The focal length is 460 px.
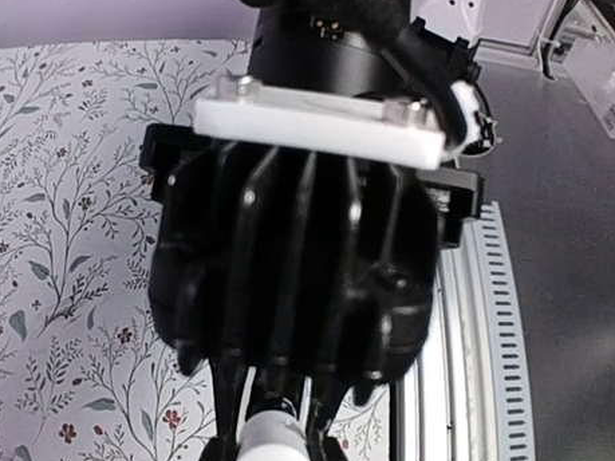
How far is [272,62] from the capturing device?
0.14 m

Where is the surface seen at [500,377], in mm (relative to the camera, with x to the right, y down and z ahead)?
(183, 137, 391)

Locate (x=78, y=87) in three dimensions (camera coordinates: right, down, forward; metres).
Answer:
(-0.311, -0.196, 0.549)

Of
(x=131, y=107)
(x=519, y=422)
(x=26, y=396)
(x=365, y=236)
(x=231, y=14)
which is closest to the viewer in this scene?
(x=365, y=236)

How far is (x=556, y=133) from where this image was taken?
572mm

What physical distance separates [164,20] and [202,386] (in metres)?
0.55

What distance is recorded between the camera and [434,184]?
0.12 m

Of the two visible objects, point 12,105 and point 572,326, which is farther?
point 12,105

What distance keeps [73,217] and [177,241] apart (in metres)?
0.46

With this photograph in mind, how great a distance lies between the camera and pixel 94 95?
21.36 inches

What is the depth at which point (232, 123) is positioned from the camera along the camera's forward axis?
61 mm

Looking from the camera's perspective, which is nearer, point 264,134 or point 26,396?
point 264,134

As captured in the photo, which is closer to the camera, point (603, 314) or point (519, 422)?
point (519, 422)

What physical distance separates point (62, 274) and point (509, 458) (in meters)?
0.46

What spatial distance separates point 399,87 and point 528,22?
2.128 feet

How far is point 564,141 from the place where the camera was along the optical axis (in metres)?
0.57

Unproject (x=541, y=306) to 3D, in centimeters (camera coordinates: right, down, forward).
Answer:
(24.6, 7.9, 43.2)

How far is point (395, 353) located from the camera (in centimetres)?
4.9

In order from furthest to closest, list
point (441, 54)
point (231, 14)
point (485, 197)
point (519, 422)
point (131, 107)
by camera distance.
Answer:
1. point (231, 14)
2. point (131, 107)
3. point (485, 197)
4. point (441, 54)
5. point (519, 422)

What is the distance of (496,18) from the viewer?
0.63 metres

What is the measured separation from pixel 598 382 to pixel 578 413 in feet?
0.14

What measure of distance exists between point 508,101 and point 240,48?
0.39 m

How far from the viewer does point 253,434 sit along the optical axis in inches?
3.39
